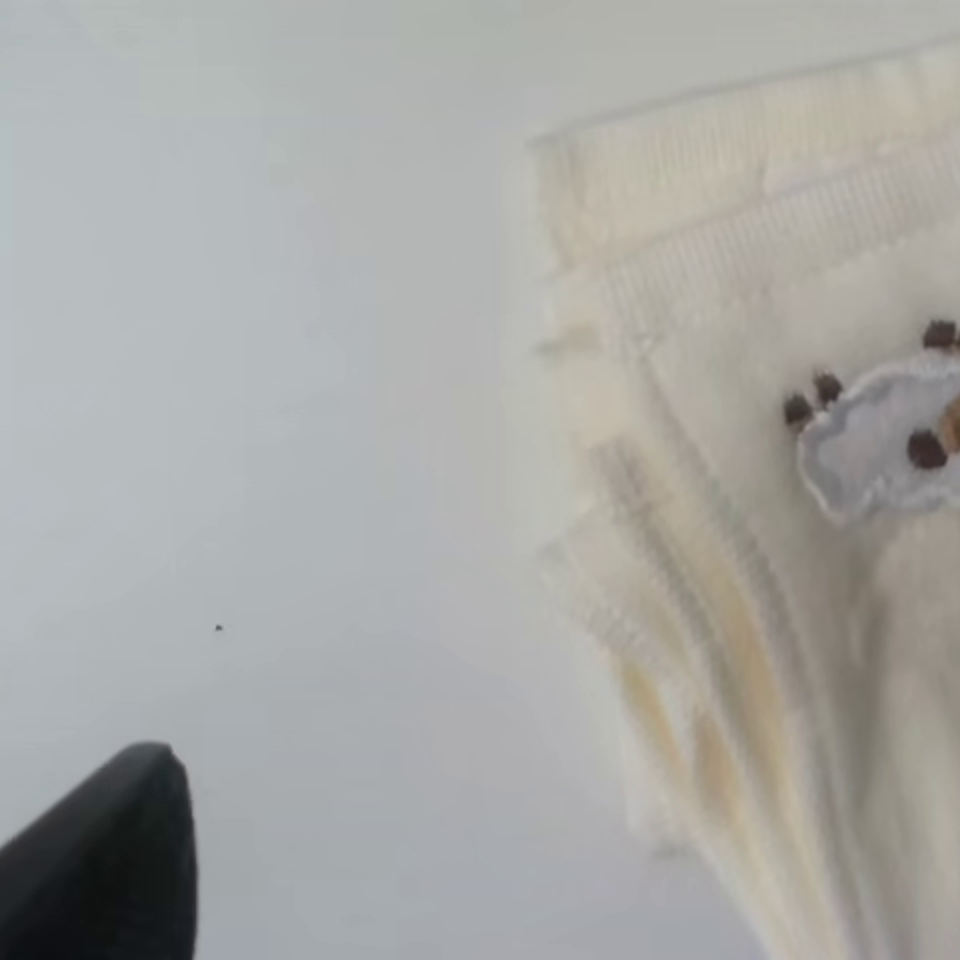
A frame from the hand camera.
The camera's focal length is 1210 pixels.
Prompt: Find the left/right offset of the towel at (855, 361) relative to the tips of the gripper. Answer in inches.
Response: right 2.2

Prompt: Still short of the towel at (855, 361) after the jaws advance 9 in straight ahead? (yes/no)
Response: No.

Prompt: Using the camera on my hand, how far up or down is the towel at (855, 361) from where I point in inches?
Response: up 0.4

